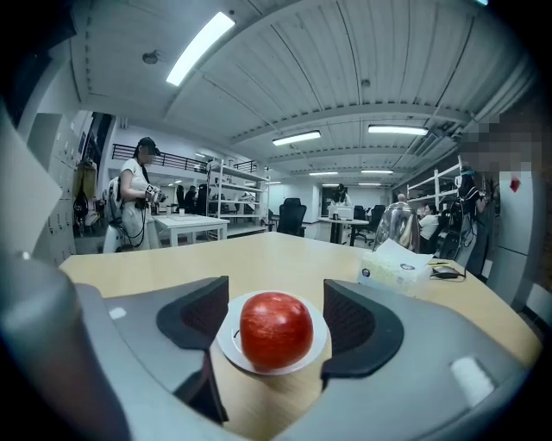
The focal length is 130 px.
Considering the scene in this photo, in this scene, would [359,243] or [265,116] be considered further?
[359,243]

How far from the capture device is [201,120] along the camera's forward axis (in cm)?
232.6

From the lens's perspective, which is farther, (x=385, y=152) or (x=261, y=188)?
(x=261, y=188)

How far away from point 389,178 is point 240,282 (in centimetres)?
599.2

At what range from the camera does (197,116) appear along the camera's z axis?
7.166 feet

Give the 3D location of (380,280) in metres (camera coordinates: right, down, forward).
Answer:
(0.208, 0.127, 0.207)

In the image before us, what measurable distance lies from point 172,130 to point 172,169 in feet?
17.177

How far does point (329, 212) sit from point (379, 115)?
2172 millimetres

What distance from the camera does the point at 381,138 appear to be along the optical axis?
2.457 meters

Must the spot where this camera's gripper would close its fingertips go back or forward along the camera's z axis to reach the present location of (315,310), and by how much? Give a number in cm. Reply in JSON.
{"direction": "forward", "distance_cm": 7.2}

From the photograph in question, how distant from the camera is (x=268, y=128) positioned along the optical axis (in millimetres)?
2670

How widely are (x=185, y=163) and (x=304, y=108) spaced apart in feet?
25.632

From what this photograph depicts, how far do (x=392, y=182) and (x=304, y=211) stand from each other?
4.497m

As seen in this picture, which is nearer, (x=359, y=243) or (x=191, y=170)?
(x=359, y=243)

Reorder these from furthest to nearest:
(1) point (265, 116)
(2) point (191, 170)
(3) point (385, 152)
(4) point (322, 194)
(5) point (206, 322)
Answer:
(2) point (191, 170) → (4) point (322, 194) → (3) point (385, 152) → (1) point (265, 116) → (5) point (206, 322)

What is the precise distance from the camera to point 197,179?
7.653 meters

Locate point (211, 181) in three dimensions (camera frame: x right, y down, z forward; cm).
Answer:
(-173.1, -96.1, 316.3)

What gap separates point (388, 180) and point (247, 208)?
5703 mm

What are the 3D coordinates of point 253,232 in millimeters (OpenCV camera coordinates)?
(-793, 475, 4201)

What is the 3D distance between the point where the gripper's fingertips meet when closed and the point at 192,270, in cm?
29.1

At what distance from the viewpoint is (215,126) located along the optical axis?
264.1cm

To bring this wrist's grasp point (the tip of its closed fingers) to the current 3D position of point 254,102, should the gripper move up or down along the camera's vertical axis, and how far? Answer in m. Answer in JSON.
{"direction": "up", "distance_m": 2.190}

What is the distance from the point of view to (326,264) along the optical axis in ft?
1.237

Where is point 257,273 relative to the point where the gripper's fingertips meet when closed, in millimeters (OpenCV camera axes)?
(-44, 90, 210)

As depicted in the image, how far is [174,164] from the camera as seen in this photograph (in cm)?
620.0

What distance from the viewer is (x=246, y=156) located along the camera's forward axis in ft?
13.415

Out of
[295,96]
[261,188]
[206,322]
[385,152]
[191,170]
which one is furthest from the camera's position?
[191,170]
